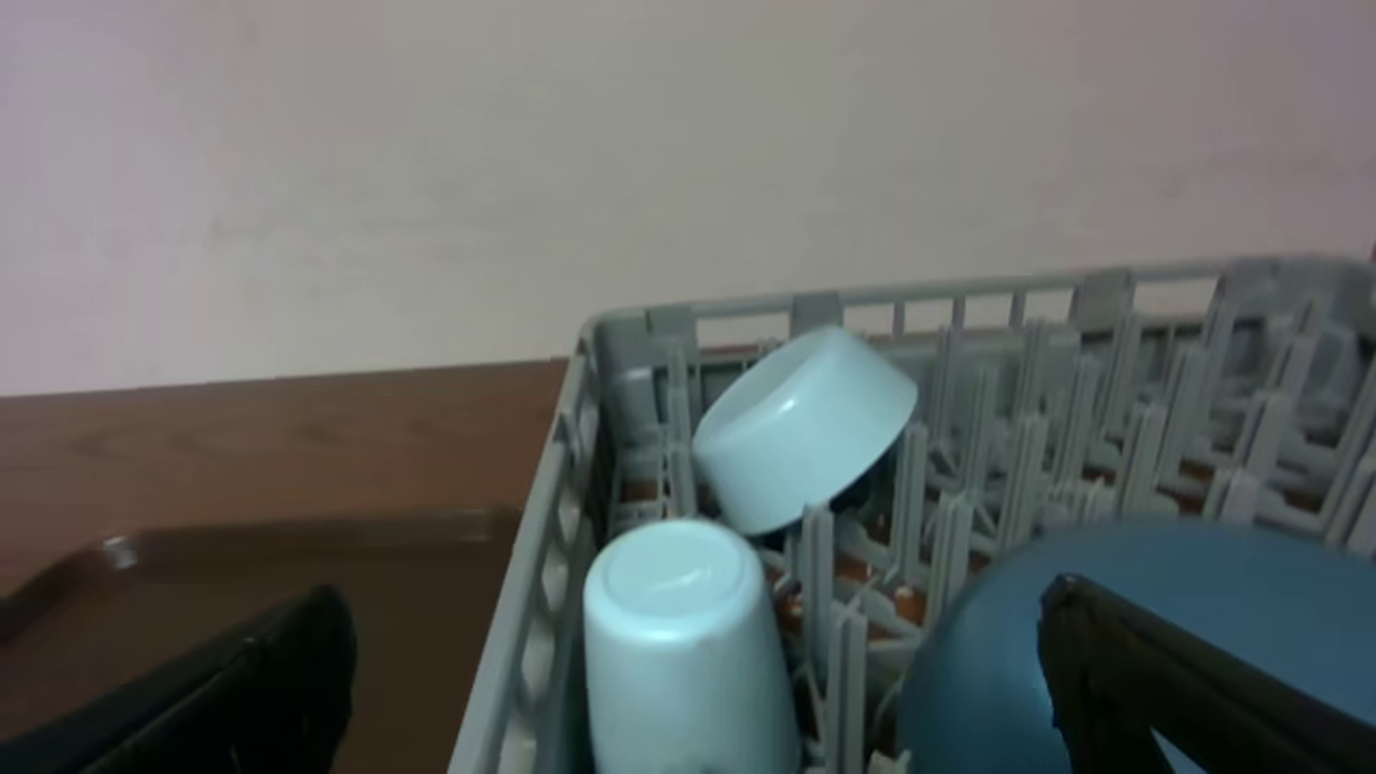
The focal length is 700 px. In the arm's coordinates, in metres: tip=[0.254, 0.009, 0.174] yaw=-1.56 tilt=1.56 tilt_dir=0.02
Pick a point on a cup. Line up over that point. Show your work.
Cup: at (691, 695)
Where the gripper would land: below the picture
Error right in the picture: about -0.009 m
Error up in the picture: about 0.073 m
Picture right, in the arm's axes = (cos(yaw), sin(yaw)) = (cos(-1.56), sin(-1.56)) = (0.011, -1.000)
Picture up, in the arm's axes = (-sin(yaw), cos(yaw)) = (1.000, 0.011)
Move = error right * picture right + error up * picture up = -0.009 * (0.011, -1.000) + 0.073 * (1.000, 0.011) = (0.073, 0.010) m
Goal = tip + move = (0.254, 0.009) + (0.073, 0.010) = (0.327, 0.019) m
Length of the move = sqrt(0.073^2 + 0.010^2) = 0.074 m
Lined up already (within 0.02 m)? 0.074 >= 0.02, so no
